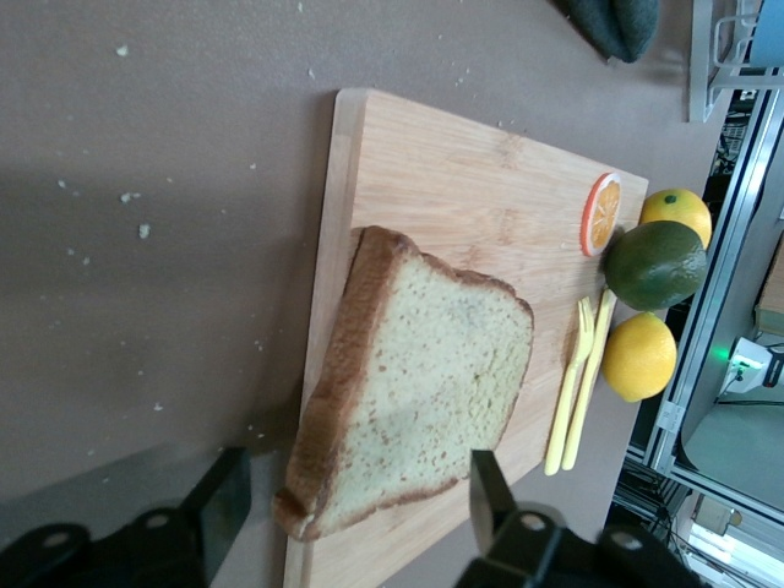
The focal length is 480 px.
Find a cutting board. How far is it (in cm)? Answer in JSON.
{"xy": [488, 199], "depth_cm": 22.7}
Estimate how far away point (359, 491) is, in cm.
18.4
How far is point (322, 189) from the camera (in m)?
0.173
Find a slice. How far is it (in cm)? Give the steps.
Pixel: (603, 205)
Edges: (590, 254), (609, 173)
Size in the image = sqrt((609 - 590)^2 + (254 - 173)^2) = 83 px
True size ≈ 5.6 cm
Depth = focal length * true size / size in the image = 480 * 5.6 / 83 = 32.4 cm
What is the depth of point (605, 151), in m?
0.348
